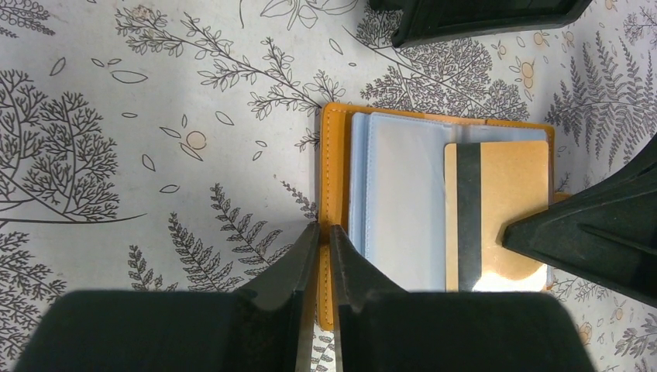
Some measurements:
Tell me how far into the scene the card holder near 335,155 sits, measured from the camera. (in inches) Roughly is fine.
Along the camera's viewing axis, the card holder near 335,155 is 6 inches out.

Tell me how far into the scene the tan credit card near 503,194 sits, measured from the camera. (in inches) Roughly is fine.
Along the camera's viewing axis, the tan credit card near 503,194 is 7 inches out.

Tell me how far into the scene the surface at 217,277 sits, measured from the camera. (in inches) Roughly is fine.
Along the camera's viewing axis, the surface at 217,277 is 5 inches out.

